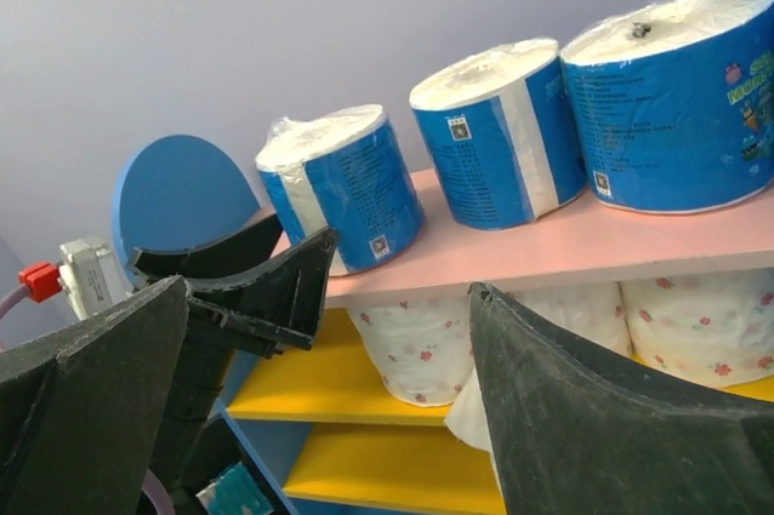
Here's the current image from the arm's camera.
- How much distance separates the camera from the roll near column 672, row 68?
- 27.4 centimetres.
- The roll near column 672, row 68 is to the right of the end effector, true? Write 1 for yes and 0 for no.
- 1
